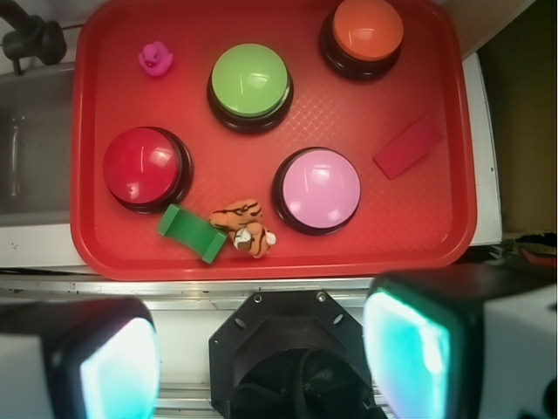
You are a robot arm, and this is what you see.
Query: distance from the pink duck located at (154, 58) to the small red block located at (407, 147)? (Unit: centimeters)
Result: 27 centimeters
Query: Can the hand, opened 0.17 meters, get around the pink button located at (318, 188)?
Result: Yes
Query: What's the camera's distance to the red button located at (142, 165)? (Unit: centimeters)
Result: 25 centimeters
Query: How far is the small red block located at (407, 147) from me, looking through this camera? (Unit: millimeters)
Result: 294 millimeters
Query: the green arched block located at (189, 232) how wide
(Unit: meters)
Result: 0.03 meters
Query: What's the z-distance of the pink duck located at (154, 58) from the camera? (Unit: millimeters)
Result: 277 millimeters
